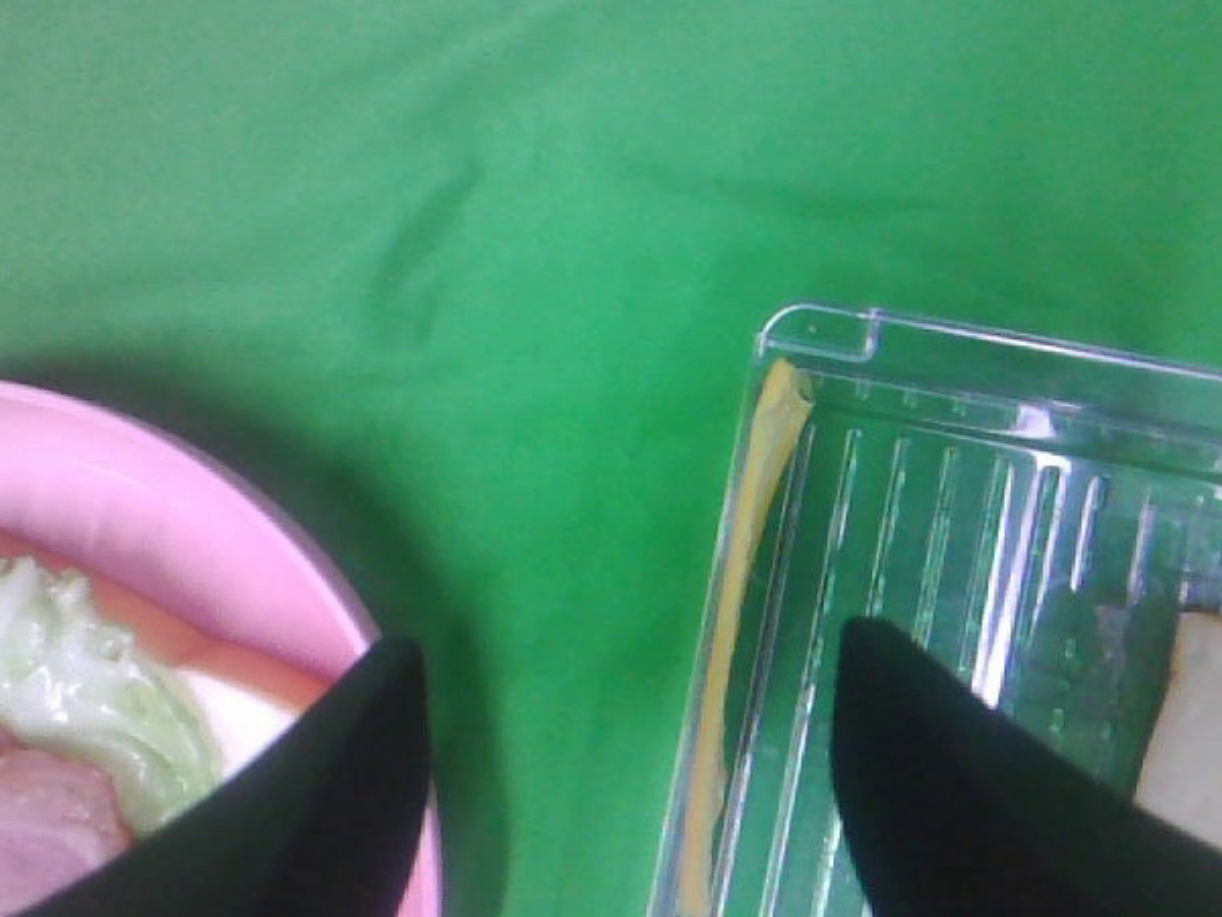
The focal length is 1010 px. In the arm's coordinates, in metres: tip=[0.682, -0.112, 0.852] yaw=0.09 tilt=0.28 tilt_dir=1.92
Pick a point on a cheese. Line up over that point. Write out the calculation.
Cheese: pixel (732, 598)
Where the gripper would land: (639, 527)
Gap right in the image ≈ 0.022 m
Gap up in the image ≈ -0.015 m
Image right, in the arm's axes = (cos(yaw), sin(yaw)) = (cos(0.09), sin(0.09)) = (0.996, 0.090)
Image up, in the arm's axes = (-sin(yaw), cos(yaw)) = (-0.090, 0.996)
Move = gap right · image right + gap up · image up = 0.022 · (0.996, 0.090) + (-0.015) · (-0.090, 0.996) = (0.023, -0.013) m
New position = tip + move = (0.682, -0.112) + (0.023, -0.013) = (0.705, -0.125) m
Distance to move = √(0.023² + (-0.013)²) = 0.026 m
Lined up already (within 0.02 m)? 0.026 ≥ 0.02, so no
